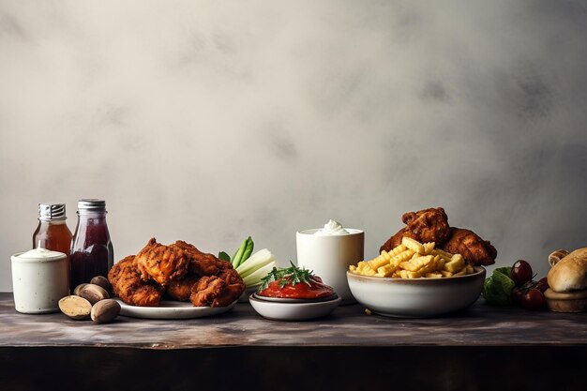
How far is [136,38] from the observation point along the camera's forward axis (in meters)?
4.10

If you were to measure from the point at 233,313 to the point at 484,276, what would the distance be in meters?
0.74

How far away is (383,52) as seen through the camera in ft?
13.3

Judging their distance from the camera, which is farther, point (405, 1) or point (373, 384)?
point (405, 1)

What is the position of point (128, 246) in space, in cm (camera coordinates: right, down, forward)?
(-93, 29, 423)

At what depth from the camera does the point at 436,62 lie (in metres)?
4.03

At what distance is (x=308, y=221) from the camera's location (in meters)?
4.18

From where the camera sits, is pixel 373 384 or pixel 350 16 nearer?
pixel 373 384

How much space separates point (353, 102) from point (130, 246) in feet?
4.88

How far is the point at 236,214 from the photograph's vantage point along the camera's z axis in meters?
4.20

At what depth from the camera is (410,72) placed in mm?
4051

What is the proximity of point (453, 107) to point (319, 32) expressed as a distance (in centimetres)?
84

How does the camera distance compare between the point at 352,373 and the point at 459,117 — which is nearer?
the point at 352,373

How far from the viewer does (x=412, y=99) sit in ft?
13.3

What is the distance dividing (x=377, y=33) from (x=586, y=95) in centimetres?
118

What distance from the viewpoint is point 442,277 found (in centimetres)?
204

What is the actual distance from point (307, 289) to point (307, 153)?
210 cm

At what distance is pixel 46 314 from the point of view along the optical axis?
7.21 ft

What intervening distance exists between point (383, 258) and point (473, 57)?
2.22 m

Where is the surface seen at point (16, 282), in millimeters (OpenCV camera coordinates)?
(-809, 255, 2176)

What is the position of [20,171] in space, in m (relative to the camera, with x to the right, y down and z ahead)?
(-1.56, -0.14, 4.24)
